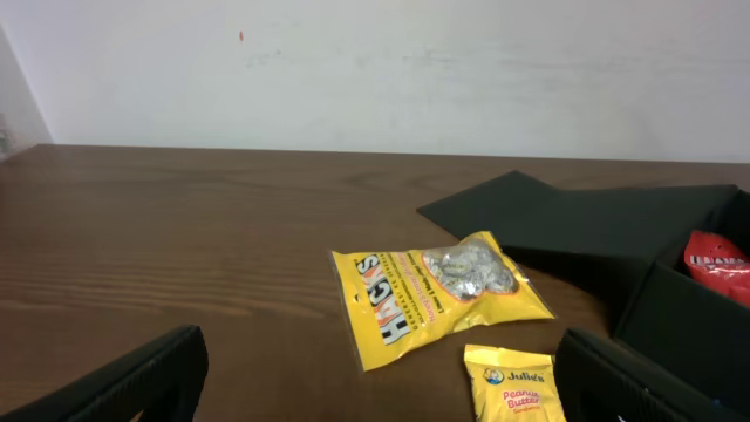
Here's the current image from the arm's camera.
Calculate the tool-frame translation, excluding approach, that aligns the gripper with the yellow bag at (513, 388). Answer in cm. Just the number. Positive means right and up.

[8.7, -13.6]

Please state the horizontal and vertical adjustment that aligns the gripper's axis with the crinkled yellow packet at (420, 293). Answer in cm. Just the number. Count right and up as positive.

[3.3, -11.9]

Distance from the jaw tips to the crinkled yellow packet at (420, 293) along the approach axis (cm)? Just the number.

17.1

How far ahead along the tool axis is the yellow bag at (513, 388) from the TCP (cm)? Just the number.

9.7

